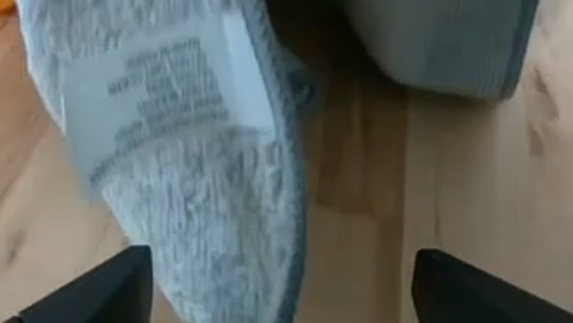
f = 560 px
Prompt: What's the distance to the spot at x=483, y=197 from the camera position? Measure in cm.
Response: It's roughly 19.2 cm from the lens.

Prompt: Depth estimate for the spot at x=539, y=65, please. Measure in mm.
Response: Somewhere near 237 mm.

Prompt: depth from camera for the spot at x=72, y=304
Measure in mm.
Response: Close to 74 mm.

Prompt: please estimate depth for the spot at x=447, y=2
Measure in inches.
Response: The spot at x=447, y=2 sits about 7.2 in away.

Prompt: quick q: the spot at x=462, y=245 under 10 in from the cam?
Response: Yes

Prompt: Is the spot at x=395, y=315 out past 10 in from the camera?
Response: No

